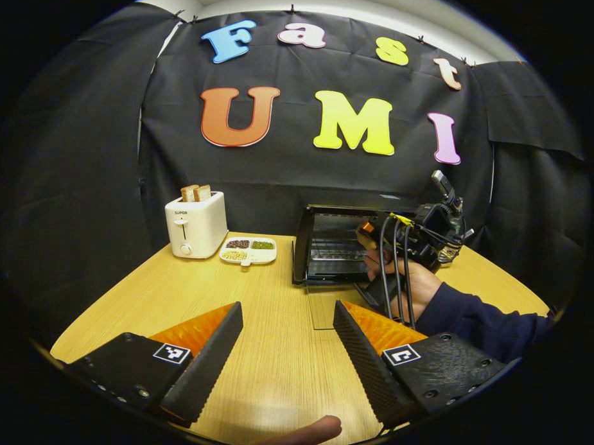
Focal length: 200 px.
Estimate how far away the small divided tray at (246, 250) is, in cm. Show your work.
Actual size ~ 14.4 cm
Edge pixels: (220, 251), (276, 251)
Apparent size = 276 - 220 = 56 px
Depth = focal length * actual size / apparent size = 200 * 14.4 / 56 = 51.4 cm
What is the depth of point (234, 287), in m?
0.375
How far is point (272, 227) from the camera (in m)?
0.779
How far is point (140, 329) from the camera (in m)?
0.208
